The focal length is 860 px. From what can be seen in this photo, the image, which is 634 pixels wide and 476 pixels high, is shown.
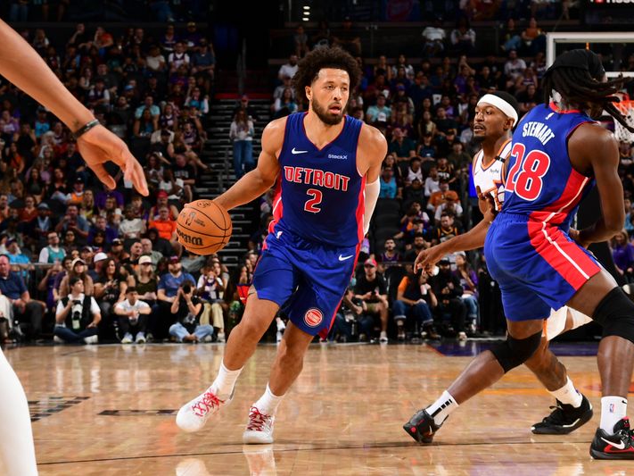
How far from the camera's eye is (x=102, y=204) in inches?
591

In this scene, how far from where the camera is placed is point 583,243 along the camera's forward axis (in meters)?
4.35

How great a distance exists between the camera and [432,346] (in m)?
11.3

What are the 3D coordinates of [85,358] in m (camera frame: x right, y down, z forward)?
(-2.65, 1.38, 9.85)

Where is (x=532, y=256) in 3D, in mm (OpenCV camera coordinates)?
(1044, 91, 4181)

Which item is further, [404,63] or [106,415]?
[404,63]

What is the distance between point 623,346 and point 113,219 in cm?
1148

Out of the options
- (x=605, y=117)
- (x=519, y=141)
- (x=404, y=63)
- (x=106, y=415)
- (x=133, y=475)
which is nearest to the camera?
(x=133, y=475)

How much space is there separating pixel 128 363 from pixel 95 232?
525cm

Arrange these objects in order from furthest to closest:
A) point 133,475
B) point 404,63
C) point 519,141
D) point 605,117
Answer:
point 404,63 > point 605,117 > point 519,141 > point 133,475

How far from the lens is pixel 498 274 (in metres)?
4.39

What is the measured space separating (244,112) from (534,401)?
11613 mm

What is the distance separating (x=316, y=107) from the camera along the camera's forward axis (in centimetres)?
484

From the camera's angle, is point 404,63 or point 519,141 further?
point 404,63

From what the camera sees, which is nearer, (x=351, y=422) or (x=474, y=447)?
(x=474, y=447)

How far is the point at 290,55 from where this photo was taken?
19.8 metres

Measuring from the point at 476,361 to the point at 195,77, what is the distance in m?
14.9

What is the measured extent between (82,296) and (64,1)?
34.7ft

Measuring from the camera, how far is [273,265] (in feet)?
15.2

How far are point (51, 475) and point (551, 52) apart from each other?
391 inches

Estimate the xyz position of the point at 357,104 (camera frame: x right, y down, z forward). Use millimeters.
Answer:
(767, -2557, 16504)

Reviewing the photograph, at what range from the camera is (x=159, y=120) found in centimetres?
1705

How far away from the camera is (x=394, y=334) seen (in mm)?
12677
